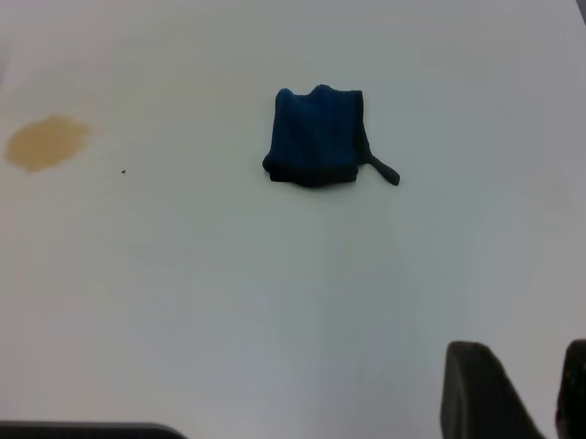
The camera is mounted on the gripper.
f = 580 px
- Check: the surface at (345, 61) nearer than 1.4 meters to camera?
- yep
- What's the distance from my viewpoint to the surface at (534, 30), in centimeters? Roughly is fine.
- 70 centimeters
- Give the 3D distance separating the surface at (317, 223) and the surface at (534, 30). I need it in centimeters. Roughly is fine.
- 38 centimeters
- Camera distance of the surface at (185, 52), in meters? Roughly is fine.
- 0.68 meters
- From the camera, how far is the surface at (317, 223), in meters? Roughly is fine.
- 0.55 meters
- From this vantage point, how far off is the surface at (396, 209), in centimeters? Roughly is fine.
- 56 centimeters
